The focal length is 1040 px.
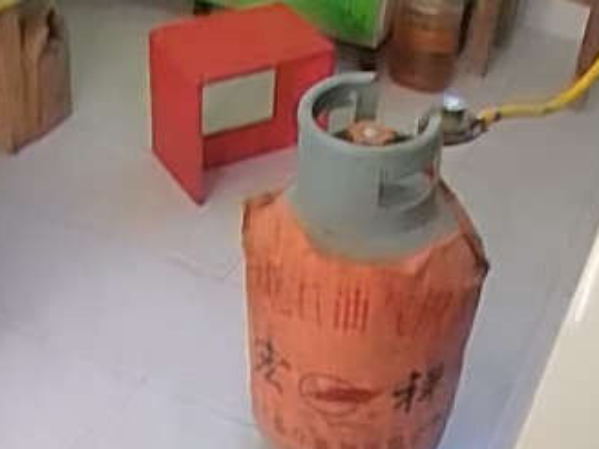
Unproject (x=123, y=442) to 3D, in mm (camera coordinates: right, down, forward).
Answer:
(-302, 376, 1799)

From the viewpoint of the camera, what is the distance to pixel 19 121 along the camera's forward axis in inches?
89.42

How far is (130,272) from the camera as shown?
82.38 inches

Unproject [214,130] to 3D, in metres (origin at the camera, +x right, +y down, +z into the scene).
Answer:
(-0.178, -0.198, 2.224)

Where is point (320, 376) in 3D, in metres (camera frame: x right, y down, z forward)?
(0.029, 0.209, 1.420)

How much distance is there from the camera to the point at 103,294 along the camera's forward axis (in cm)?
207.1

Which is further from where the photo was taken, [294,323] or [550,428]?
[294,323]

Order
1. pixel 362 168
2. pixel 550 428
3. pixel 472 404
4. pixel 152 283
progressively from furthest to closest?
pixel 152 283 → pixel 472 404 → pixel 362 168 → pixel 550 428

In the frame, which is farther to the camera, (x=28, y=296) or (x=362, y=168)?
(x=28, y=296)

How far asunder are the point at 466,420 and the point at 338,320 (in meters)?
0.57

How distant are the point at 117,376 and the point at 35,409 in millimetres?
153

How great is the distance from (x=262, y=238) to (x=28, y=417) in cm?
67.6

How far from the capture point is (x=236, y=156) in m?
2.22

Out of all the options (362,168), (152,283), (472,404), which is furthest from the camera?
(152,283)

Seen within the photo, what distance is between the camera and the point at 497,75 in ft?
8.41

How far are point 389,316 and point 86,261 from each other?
0.96m

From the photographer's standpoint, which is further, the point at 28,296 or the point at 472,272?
the point at 28,296

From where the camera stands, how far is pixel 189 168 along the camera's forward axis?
88.65 inches

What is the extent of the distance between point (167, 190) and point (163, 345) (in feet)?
1.39

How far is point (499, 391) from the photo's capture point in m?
1.91

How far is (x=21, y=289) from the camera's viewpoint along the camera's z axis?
205.0 cm

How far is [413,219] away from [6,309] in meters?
0.93

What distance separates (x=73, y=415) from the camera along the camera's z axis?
6.058 feet
